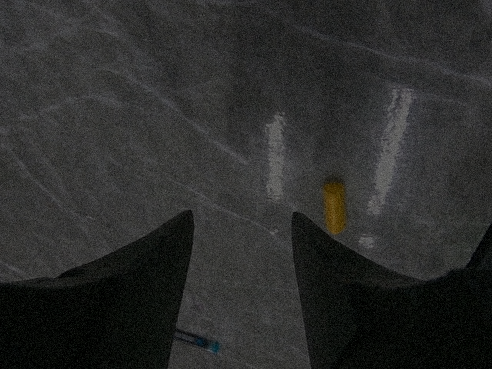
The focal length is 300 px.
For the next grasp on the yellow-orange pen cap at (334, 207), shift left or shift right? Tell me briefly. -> I'd say right.
